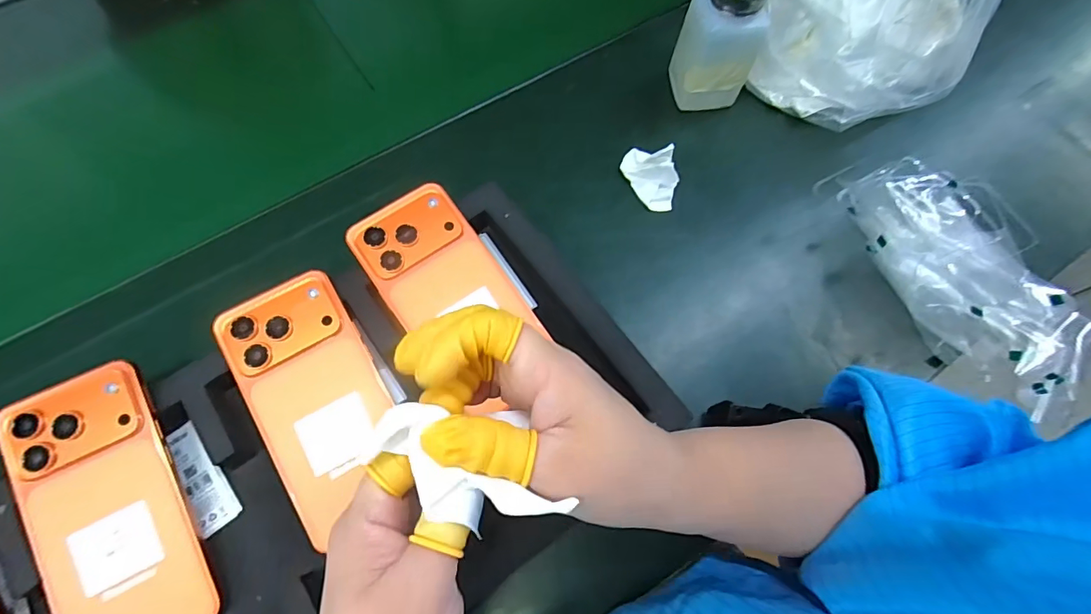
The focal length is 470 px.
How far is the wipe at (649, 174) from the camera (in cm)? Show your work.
Edge pixels: (668, 144), (667, 211)
True size ≈ 5.4 cm
Size in the image = √((668 - 667)² + (211 - 144)²) = 67 px
Depth = focal length × true size / size in the image = 470 × 5.4 / 67 = 37.9 cm
